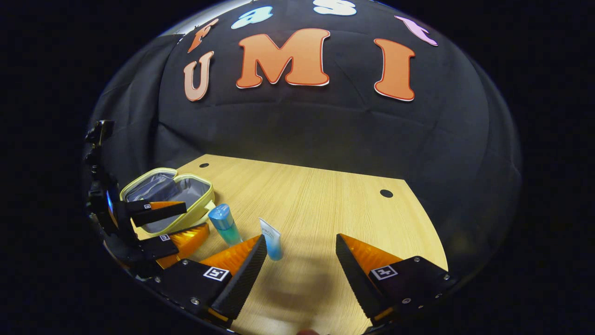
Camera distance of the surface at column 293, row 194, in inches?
18.9 inches
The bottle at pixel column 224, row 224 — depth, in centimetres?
21.1 centimetres
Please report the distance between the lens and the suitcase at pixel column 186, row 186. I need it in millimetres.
431 millimetres
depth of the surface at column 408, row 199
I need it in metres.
0.436 metres
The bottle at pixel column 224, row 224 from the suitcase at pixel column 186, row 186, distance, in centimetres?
36.9 centimetres
